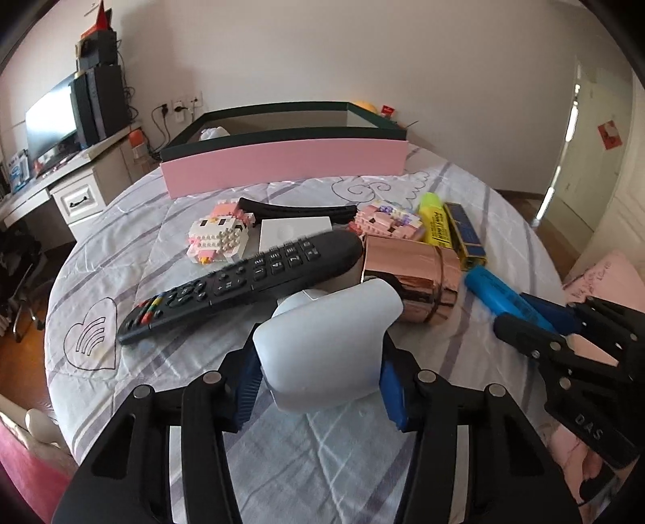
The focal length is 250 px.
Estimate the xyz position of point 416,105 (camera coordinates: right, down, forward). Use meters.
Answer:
(0.621, -0.997, 1.222)

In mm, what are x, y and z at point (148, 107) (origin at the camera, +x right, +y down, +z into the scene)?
(-894, -844, 890)

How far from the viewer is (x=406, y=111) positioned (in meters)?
1.24

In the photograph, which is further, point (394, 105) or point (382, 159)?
point (394, 105)

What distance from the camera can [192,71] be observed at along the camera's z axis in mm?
848

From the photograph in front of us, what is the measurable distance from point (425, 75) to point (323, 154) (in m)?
1.48

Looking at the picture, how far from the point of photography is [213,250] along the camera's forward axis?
15.7cm

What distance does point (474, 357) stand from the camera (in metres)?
0.11

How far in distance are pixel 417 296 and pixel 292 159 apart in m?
0.20

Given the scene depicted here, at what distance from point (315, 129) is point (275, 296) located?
19.7 centimetres

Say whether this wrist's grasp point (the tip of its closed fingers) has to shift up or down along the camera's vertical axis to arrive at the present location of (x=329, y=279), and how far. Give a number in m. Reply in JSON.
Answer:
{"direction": "up", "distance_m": 0.028}

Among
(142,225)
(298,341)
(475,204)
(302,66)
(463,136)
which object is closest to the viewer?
(298,341)

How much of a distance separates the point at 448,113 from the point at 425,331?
69.84 inches

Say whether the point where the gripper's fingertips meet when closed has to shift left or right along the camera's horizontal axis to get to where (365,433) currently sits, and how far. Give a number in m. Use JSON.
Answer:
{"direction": "right", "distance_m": 0.022}

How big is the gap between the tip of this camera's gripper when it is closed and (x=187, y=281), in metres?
0.10

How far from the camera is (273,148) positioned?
0.24 metres

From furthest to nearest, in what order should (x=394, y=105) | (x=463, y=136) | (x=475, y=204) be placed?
1. (x=463, y=136)
2. (x=394, y=105)
3. (x=475, y=204)

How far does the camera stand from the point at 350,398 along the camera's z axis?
0.09 metres

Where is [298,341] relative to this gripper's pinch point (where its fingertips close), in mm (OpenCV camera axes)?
(-6, -9, -50)

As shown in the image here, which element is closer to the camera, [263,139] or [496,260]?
[496,260]

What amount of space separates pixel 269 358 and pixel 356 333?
3.1 cm

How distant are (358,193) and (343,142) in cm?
6.2

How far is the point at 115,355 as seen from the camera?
10.8cm

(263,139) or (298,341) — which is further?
(263,139)

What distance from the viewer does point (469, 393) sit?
66 mm

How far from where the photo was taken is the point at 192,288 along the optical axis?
4.79 inches

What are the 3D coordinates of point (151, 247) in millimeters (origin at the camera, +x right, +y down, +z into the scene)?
(-143, -16, 181)
